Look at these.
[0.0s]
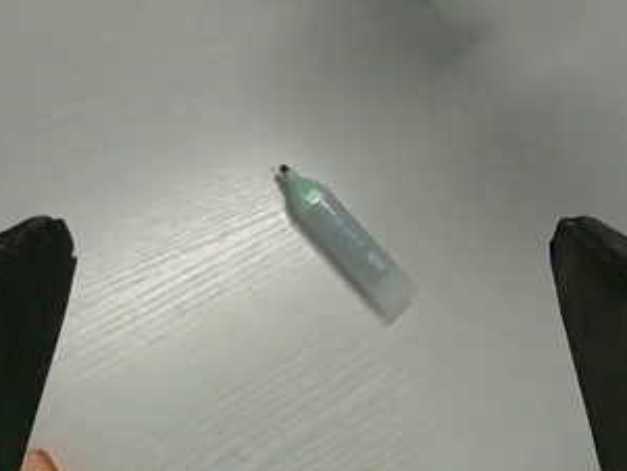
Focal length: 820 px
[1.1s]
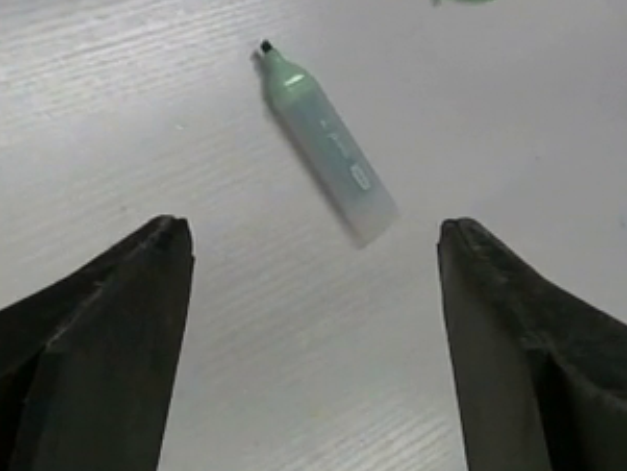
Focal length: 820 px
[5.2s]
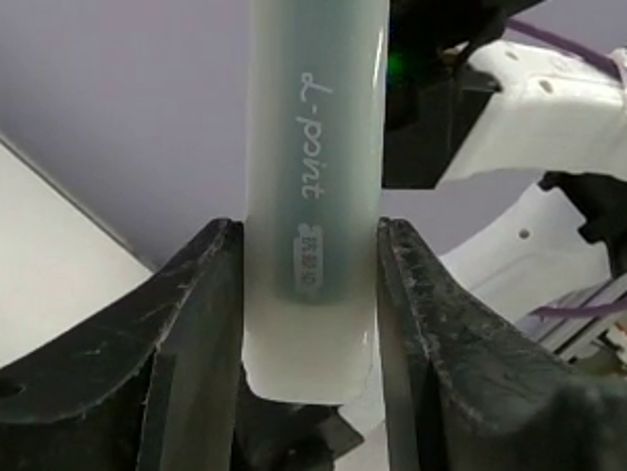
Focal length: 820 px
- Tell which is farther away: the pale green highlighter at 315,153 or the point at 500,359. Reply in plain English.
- It's the pale green highlighter at 315,153.
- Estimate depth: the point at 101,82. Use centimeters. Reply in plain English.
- It's roughly 76.7 cm from the lens.
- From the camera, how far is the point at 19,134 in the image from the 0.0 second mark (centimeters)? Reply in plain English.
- The point at 19,134 in the image from the 0.0 second mark sits about 43.3 cm away.
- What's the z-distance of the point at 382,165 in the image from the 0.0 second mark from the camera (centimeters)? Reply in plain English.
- It's 48.6 cm away.
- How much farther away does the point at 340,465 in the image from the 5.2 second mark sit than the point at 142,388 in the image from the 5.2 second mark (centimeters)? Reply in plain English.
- The point at 340,465 in the image from the 5.2 second mark is 72.3 cm farther back.
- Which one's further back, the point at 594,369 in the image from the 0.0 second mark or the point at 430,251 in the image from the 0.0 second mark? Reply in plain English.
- The more distant is the point at 430,251 in the image from the 0.0 second mark.
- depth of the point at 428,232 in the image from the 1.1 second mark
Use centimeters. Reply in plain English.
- Approximately 40.0 cm.
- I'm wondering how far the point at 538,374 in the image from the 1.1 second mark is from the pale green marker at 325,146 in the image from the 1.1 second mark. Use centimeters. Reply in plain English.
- Around 29.7 cm.
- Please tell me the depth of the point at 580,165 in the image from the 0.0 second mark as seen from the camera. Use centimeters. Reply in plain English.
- Around 52.7 cm.
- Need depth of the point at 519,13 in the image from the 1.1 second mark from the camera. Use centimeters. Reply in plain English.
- Approximately 44.3 cm.
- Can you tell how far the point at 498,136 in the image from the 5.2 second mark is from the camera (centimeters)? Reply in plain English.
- It's about 37.2 cm away.
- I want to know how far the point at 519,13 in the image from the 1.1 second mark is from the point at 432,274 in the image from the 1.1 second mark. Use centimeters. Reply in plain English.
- It's about 16.0 cm.
